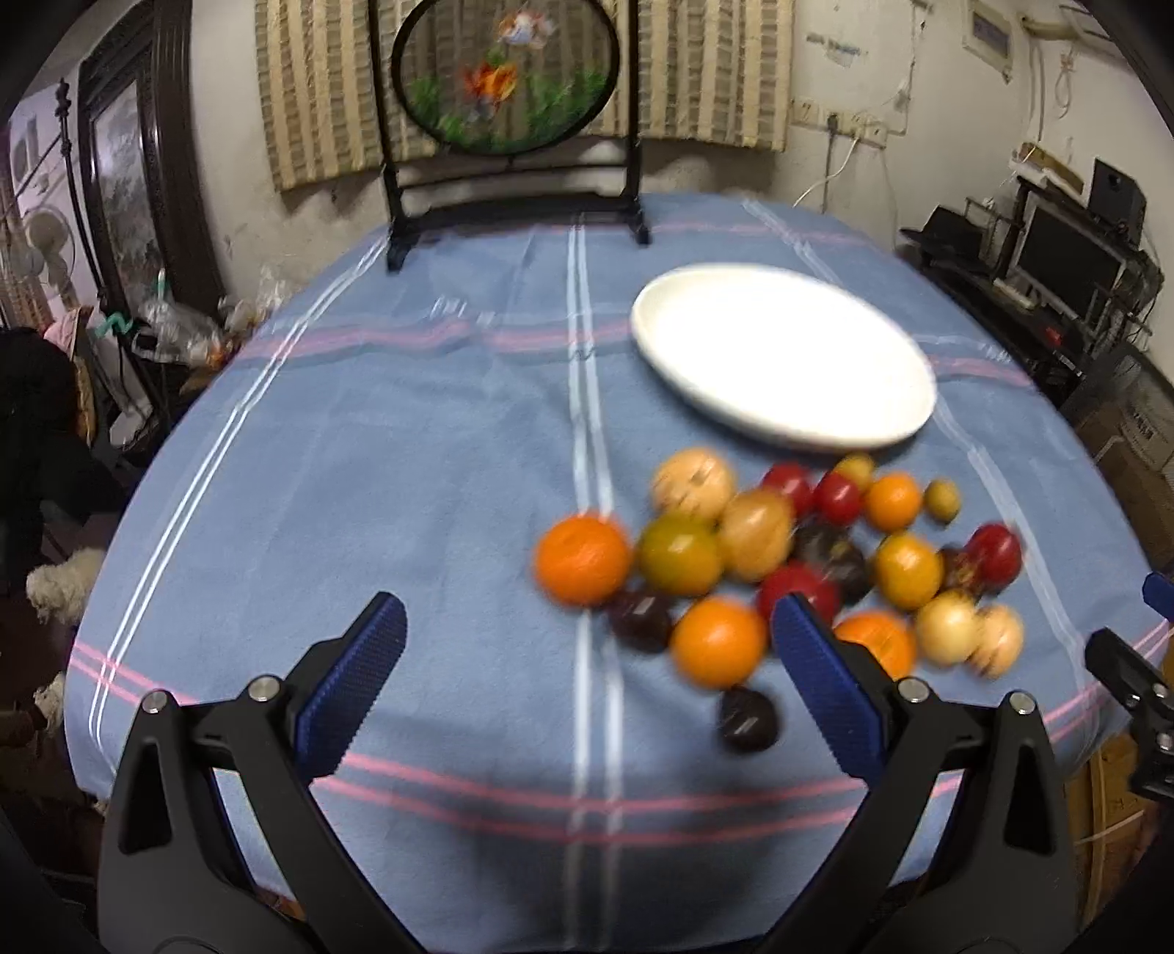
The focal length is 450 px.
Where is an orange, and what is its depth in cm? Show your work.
Location: (585, 555)
Opposite edges: (549, 594), (616, 526)
Size in pixels = √((616 - 549)² + (594 - 526)²) = 95 px
Real size ≈ 4.3 cm
Depth = focal length × real size / size in pixels = 450 × 4.3 / 95 = 20.4 cm
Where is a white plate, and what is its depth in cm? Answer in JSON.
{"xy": [776, 352], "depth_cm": 34.7}
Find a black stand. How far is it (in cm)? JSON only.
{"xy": [560, 207], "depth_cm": 55.8}
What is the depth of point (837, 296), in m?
0.38
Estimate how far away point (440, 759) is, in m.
0.15
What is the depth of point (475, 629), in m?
0.19
